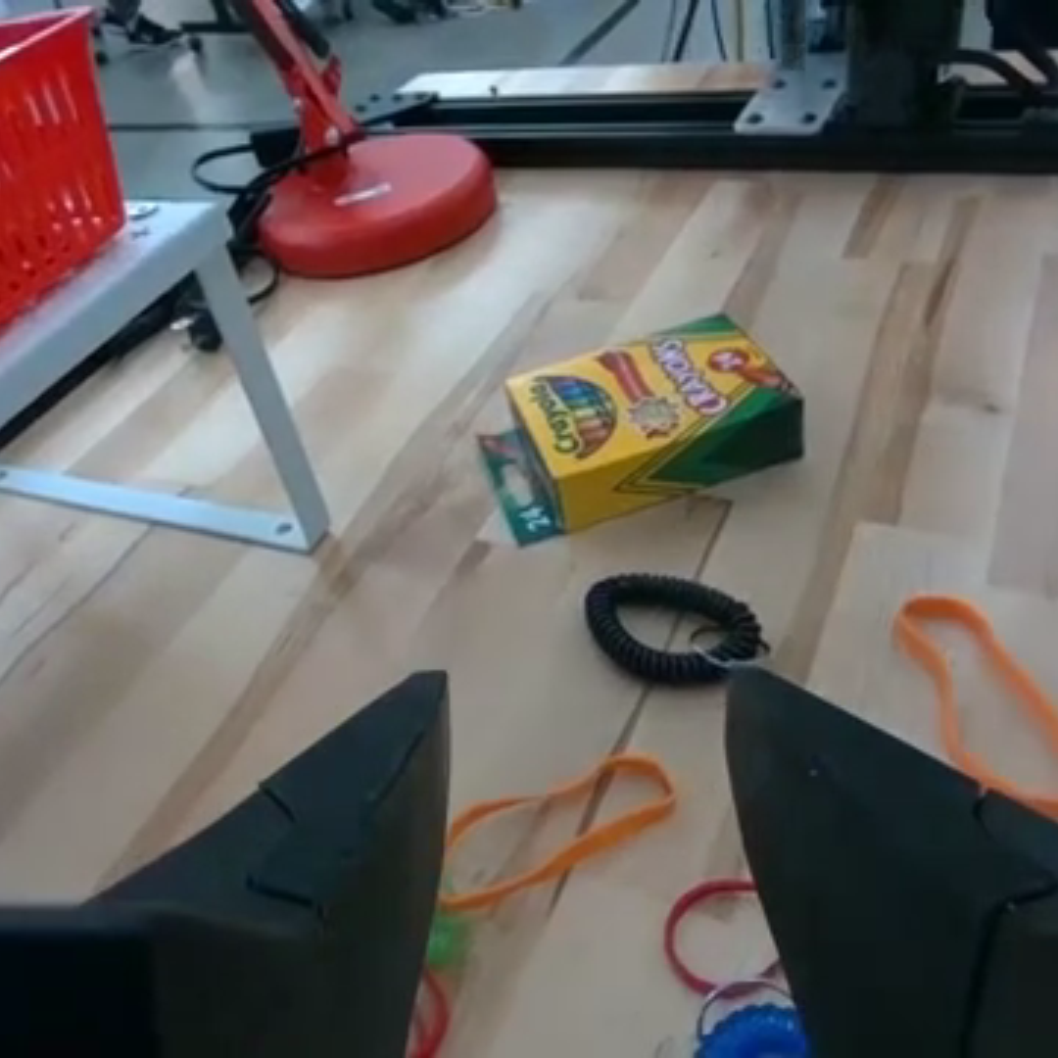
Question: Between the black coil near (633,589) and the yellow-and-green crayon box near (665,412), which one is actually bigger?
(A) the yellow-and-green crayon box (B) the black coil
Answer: A

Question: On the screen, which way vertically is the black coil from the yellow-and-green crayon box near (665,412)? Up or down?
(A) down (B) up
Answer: A

